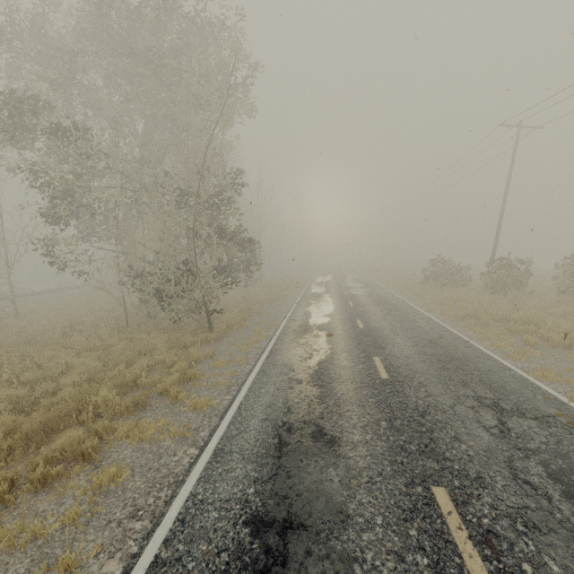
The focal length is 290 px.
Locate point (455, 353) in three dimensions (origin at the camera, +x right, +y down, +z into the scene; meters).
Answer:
(5.29, 2.10, 9.02)

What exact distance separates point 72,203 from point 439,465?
49.4ft

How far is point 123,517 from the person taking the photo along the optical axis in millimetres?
4074

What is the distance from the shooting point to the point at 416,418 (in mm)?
5617

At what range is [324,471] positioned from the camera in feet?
14.5

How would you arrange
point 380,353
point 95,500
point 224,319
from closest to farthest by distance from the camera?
point 95,500
point 380,353
point 224,319

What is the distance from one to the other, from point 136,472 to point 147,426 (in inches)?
43.8

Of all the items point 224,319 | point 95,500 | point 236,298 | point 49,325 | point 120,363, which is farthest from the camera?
point 236,298

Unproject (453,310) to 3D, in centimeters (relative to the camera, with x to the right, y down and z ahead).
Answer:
(927, 132, 1598)

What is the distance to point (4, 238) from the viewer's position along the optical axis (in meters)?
18.8

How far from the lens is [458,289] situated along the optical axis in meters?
21.6

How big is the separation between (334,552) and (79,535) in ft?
11.2

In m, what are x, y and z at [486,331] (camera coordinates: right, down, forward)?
(8.29, 1.85, 11.93)

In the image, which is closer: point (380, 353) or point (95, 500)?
point (95, 500)

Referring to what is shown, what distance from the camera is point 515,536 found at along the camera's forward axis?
129 inches

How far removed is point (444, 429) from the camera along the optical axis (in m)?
5.25

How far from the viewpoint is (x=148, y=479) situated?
4777 mm

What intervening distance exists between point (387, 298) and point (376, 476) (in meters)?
16.6

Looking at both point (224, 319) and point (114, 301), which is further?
point (114, 301)

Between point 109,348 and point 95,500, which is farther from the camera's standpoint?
point 109,348

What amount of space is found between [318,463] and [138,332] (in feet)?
38.4
